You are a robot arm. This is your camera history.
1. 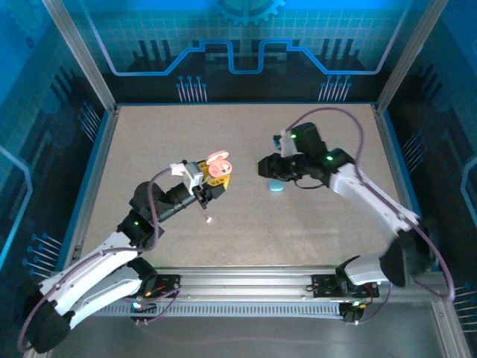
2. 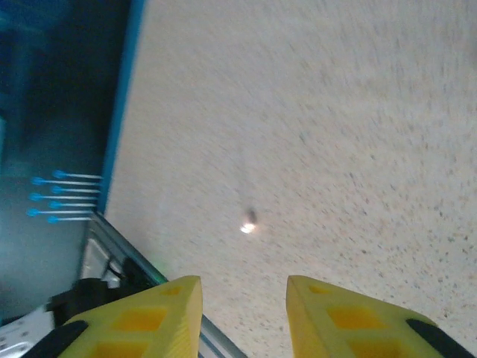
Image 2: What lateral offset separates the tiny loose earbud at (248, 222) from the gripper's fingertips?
0.9 cm right
